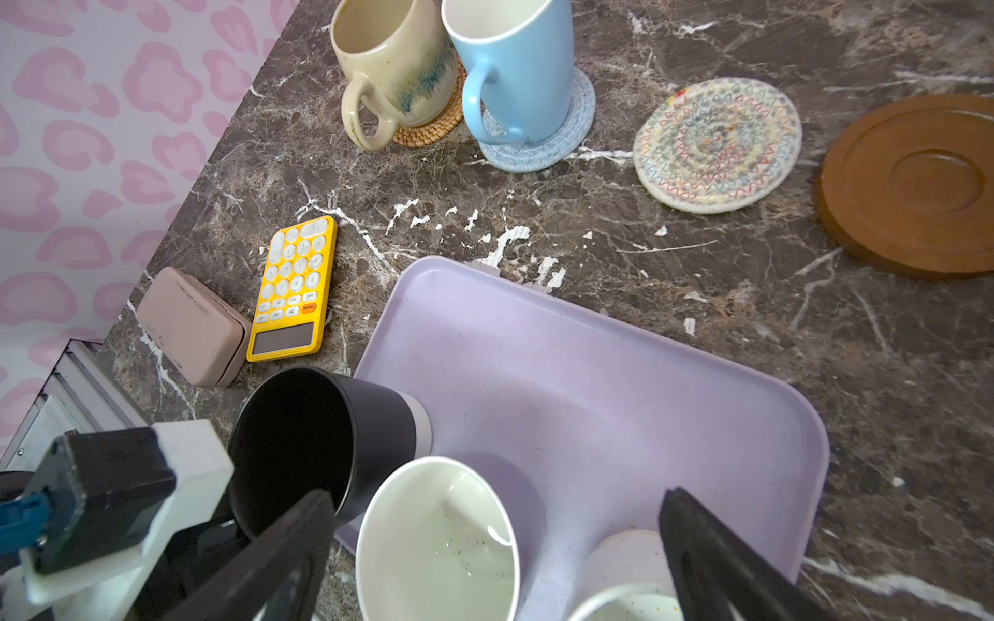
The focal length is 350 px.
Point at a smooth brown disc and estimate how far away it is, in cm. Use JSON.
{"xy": [906, 175], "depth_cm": 21.1}
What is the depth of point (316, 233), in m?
0.363
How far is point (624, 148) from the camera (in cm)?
28.5
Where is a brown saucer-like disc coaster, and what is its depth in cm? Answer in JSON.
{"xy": [412, 136], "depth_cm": 36.1}
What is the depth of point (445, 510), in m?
0.245
